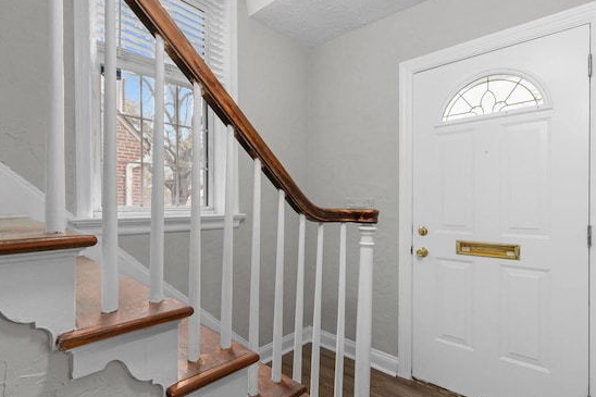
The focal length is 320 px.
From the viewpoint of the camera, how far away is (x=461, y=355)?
203 cm

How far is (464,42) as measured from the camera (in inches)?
81.8

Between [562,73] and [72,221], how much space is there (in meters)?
2.66

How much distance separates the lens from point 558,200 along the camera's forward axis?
5.73 feet

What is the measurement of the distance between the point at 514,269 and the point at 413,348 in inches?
34.2

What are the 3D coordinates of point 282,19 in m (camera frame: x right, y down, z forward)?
(-0.12, -1.36, 2.49)

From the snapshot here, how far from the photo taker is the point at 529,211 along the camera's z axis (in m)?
1.84

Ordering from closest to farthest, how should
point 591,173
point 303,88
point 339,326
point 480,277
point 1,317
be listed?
point 1,317
point 339,326
point 591,173
point 480,277
point 303,88

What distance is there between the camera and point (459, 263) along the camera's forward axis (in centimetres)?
208

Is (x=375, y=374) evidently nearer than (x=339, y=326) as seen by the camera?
No

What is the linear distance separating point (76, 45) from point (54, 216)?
1403mm

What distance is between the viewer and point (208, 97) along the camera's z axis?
934 mm

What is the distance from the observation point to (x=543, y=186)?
1.80 meters

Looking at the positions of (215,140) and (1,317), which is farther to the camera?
(215,140)

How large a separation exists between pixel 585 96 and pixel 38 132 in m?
2.71

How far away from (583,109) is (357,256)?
5.36 ft

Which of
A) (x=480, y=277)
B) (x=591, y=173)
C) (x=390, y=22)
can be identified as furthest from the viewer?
(x=390, y=22)

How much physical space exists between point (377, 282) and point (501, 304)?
2.65 feet

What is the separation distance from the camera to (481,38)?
6.61 ft

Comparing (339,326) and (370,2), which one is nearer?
(339,326)

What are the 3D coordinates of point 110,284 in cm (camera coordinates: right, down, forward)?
(-43, 20, 73)

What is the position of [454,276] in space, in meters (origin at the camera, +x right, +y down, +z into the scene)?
(1.03, 0.52, 2.09)

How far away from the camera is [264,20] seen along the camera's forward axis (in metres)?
2.52
